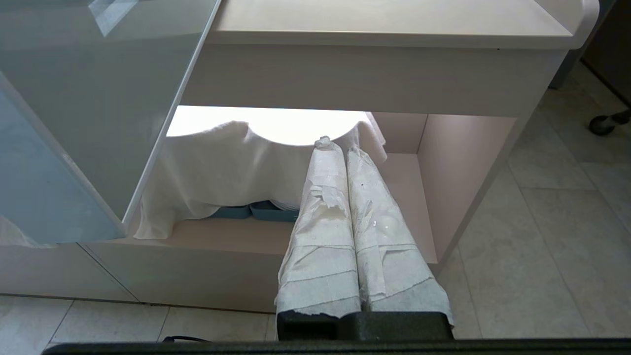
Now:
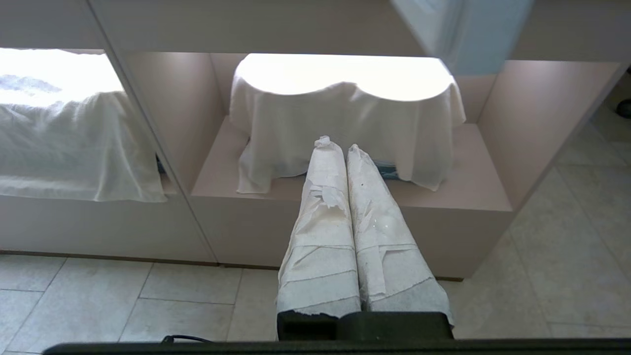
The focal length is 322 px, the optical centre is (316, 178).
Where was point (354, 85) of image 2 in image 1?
[245, 124]
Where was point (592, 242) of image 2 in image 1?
[550, 277]
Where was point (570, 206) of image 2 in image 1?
[530, 236]
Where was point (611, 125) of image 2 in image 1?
[580, 145]
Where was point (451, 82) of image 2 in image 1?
[361, 120]
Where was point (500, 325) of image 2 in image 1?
out of view
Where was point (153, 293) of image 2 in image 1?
[68, 336]
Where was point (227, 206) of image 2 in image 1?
[126, 251]
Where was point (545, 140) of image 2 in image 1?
[461, 191]
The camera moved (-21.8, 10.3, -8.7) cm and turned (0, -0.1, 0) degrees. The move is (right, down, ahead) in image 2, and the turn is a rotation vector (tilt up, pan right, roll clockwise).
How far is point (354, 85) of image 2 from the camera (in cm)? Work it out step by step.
Match in image 1: (245, 124)
Lens distortion: small
With the camera's turn undone = (245, 124) rotated by (0, 0.1, 0) degrees = (246, 124)
Disparity in x = 246 − 354 = -108 px
Pixels from centre = 246 − 316 = -70 px
Depth = (focal length × move right − pixels from centre × move ahead) ÷ disparity = (322 × (-21.8) − (-70) × (-8.7)) ÷ (-108) = (-7019.6 − 609) ÷ (-108) = -7628.6 ÷ (-108) = 70.6 cm
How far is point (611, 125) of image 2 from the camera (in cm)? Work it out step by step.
Match in image 1: (580, 145)
Lens distortion: small
With the camera's turn undone = (580, 145) rotated by (0, 0.1, 0) degrees = (581, 145)
Disparity in x = 581 − 611 = -30 px
Pixels from centre = 581 − 316 = 265 px
Depth = (focal length × move right − pixels from centre × move ahead) ÷ disparity = (322 × (-21.8) − 265 × (-8.7)) ÷ (-30) = (-7019.6 − (-2305.5)) ÷ (-30) = -4714.1 ÷ (-30) = 157.1 cm
